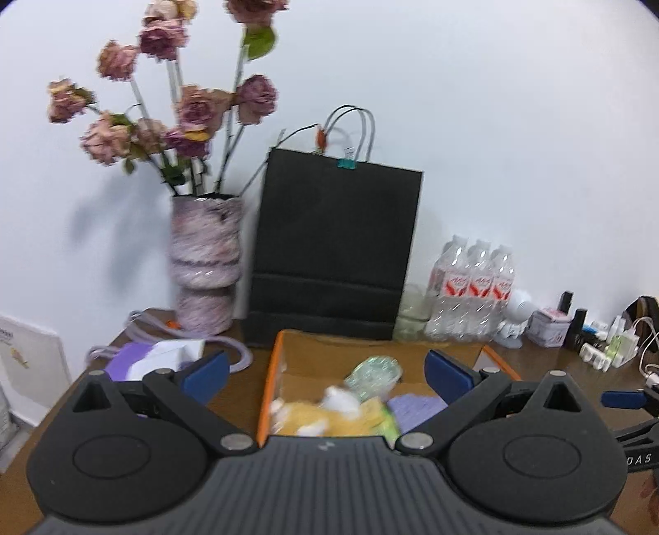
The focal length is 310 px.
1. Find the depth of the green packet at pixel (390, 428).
0.295m
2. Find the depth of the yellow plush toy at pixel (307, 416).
0.256m
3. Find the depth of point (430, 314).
0.588m
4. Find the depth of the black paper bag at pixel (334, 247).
0.480m
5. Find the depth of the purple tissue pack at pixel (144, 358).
0.268m
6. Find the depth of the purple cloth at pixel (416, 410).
0.343m
